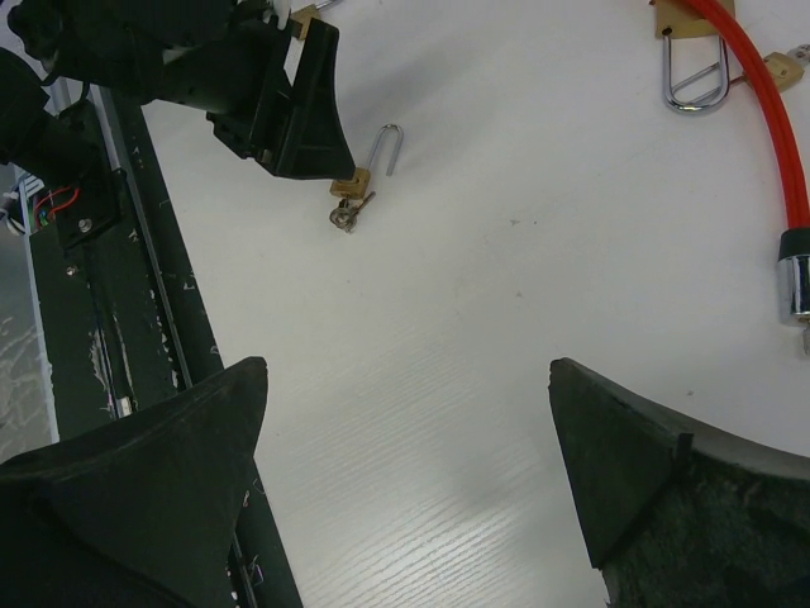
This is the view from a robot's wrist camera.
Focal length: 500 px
(1) Please report the distance between the fingertips and the keyed padlock at (352, 189).
Solution: 304 mm.
